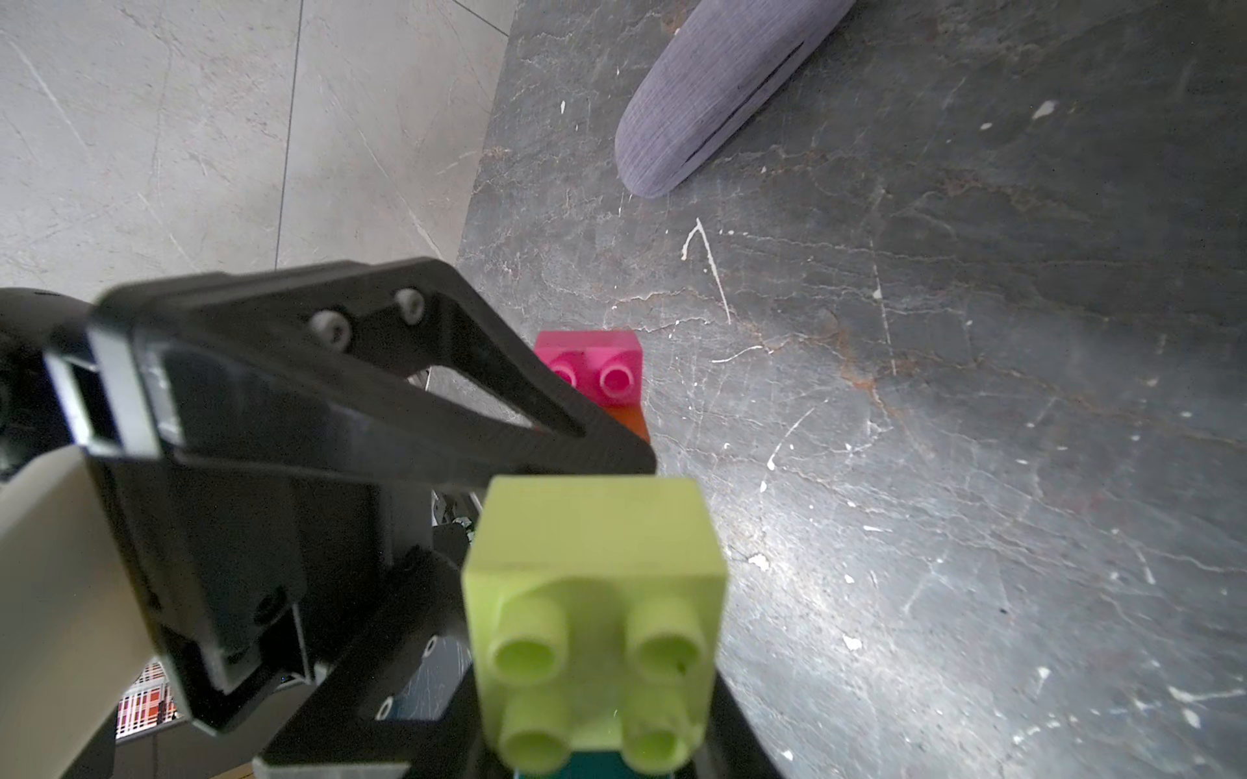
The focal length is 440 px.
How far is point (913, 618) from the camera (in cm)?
19.0
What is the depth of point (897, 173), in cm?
19.8
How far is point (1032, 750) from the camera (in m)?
0.162
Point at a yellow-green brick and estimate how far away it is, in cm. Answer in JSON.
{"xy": [595, 572], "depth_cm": 5.9}
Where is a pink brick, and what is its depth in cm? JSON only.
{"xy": [612, 377], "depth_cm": 12.4}
